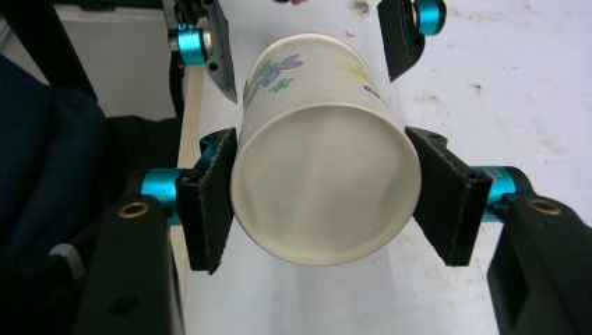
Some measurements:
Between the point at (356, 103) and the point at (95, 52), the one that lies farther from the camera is the point at (95, 52).
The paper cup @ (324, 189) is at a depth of 0.09 metres.
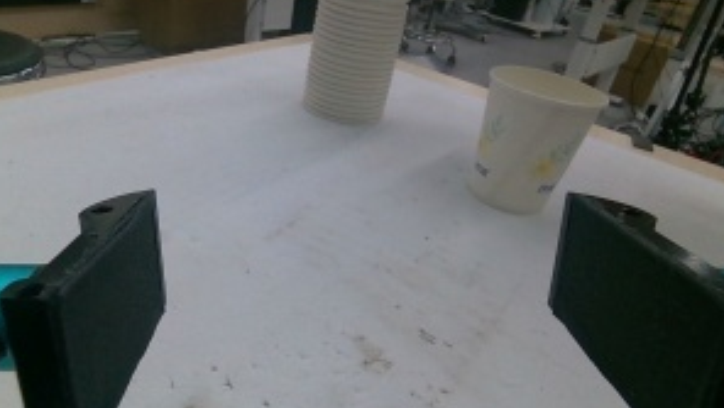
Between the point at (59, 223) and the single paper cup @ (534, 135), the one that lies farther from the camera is the single paper cup @ (534, 135).
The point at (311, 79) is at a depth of 0.44 metres.
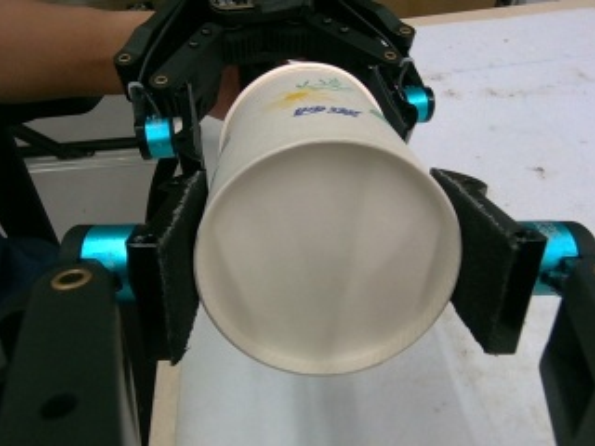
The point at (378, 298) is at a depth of 0.09 metres.
